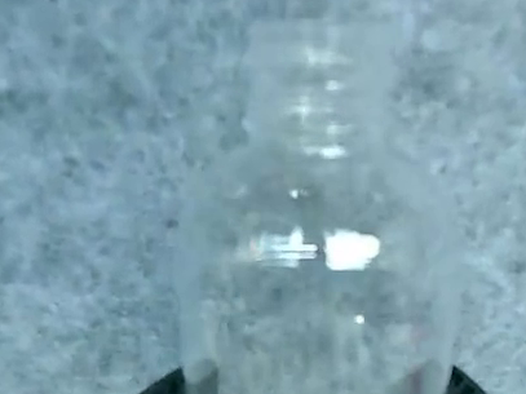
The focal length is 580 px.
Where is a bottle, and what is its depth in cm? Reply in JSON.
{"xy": [319, 296], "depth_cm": 10.5}
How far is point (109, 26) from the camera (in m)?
0.093
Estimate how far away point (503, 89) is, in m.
0.092
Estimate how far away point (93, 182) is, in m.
0.104
